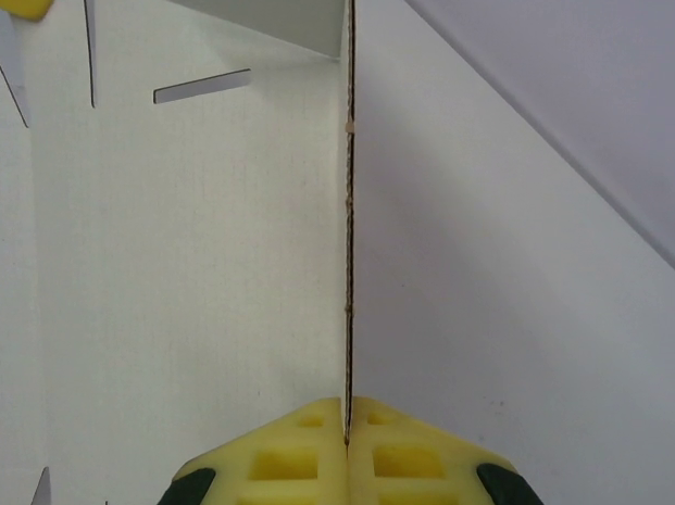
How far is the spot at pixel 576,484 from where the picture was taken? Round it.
11 inches

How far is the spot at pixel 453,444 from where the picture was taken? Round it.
3 inches

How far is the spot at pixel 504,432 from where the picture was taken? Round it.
11 inches

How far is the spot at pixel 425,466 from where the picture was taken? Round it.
3 inches

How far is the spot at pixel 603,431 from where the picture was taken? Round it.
12 inches

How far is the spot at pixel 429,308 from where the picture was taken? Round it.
13 inches

